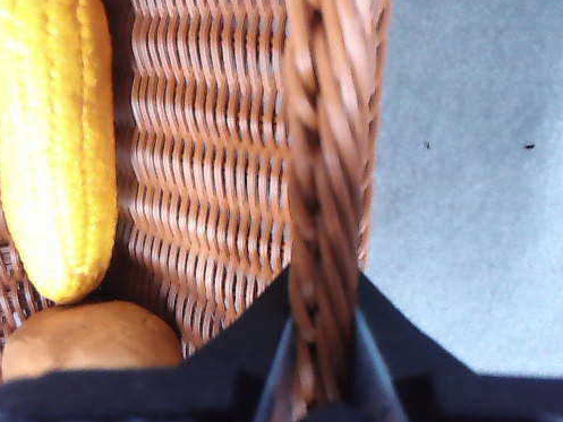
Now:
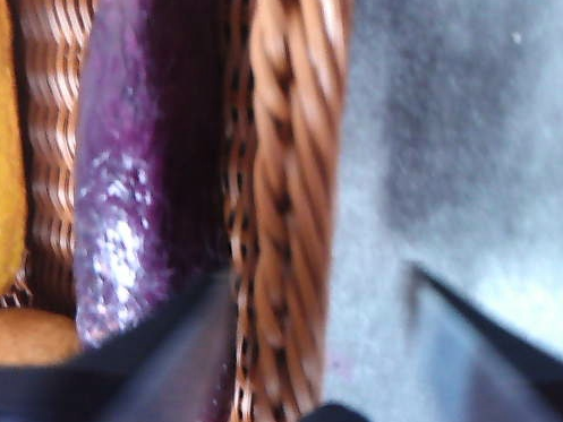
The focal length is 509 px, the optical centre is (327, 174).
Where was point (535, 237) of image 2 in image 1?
[468, 30]
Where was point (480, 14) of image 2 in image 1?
out of view
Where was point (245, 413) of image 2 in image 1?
on the gripper
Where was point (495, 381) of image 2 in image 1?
on the gripper
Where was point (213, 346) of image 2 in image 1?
on the gripper
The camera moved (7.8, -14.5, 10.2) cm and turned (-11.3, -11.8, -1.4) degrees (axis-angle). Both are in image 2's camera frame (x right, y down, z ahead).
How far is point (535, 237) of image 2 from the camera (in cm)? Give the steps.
Match in image 1: (468, 30)
Lens distortion: small
Without the rotation = (468, 30) rotated by (11.3, 11.8, 1.4) degrees = (614, -100)
Parallax in y = -100 − 237 = -337 px
Pixels from centre = -100 − 174 = -274 px
Depth = (focal length × move down − pixels from centre × move ahead) / parallax = (509 × (-14.5) − (-274) × 10.2) / (-337) = (-7380.5 − (-2794.8)) / (-337) = -4585.7 / (-337) = 13.6 cm
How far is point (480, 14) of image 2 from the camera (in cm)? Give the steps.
Match in image 1: out of view, so can't triangulate
Depth ≈ 12.6 cm
